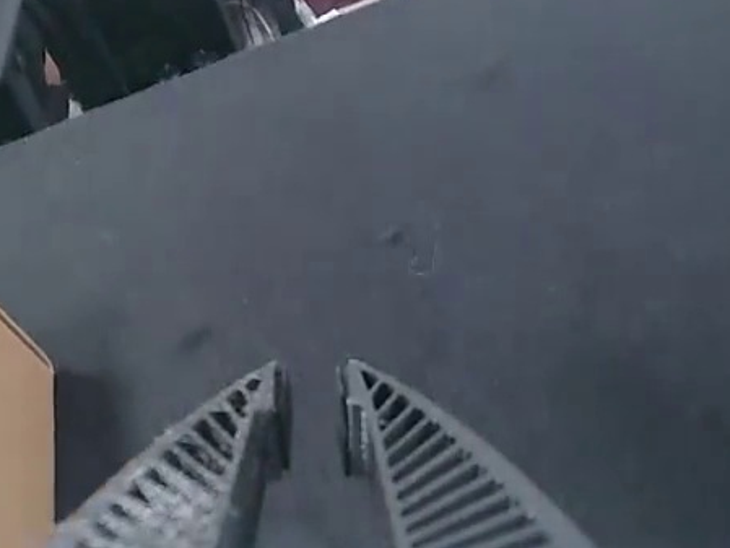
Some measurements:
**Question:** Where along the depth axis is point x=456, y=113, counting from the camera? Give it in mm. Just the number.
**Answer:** 317

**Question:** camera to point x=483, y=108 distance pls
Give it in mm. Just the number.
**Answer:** 315

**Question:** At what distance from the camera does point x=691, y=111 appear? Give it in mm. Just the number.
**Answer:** 288

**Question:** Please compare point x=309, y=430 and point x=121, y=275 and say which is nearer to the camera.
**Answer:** point x=309, y=430

